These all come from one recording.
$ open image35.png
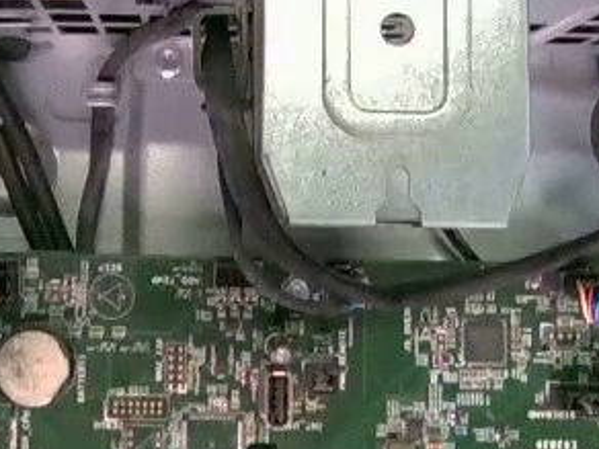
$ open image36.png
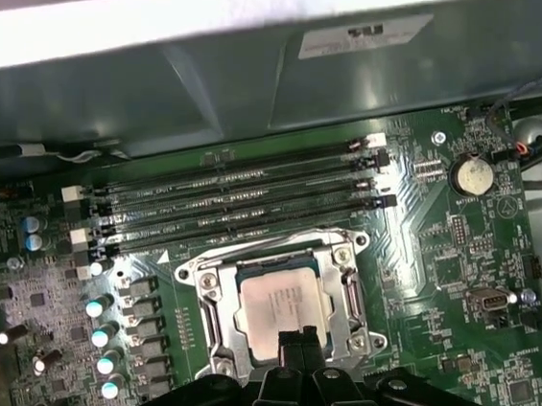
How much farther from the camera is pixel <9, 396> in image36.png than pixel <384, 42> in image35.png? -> 0.045 m
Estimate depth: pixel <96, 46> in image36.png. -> 0.049 m
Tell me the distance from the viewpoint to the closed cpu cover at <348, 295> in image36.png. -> 0.196 m
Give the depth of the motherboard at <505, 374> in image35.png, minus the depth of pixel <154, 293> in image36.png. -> 0.039 m
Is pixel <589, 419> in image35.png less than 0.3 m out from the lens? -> yes
